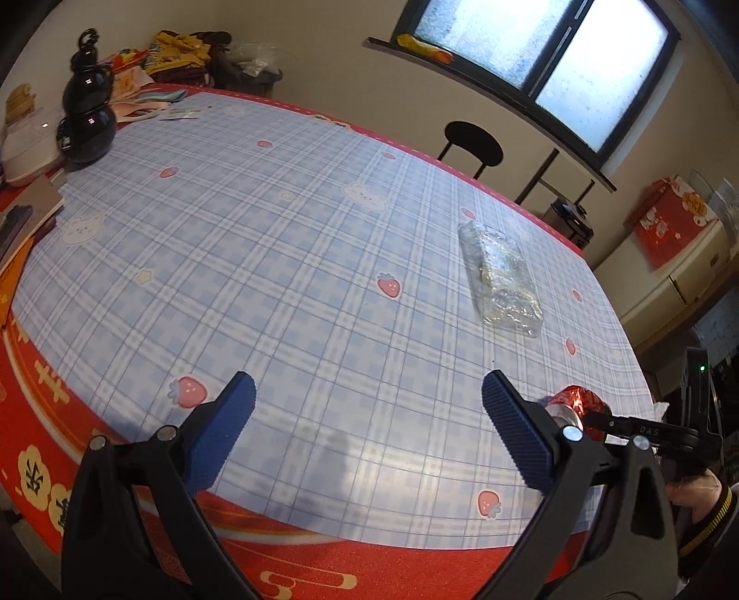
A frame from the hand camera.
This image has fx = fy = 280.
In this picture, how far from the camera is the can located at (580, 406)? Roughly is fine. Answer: 22 centimeters
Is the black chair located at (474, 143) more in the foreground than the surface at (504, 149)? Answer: yes
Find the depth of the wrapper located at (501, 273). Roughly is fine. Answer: 34 centimeters
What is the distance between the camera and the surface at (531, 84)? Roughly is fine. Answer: 97 centimeters
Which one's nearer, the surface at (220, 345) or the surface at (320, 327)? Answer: the surface at (220, 345)
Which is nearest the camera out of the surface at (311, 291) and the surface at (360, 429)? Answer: the surface at (360, 429)
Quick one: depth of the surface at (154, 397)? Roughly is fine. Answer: 15 centimeters
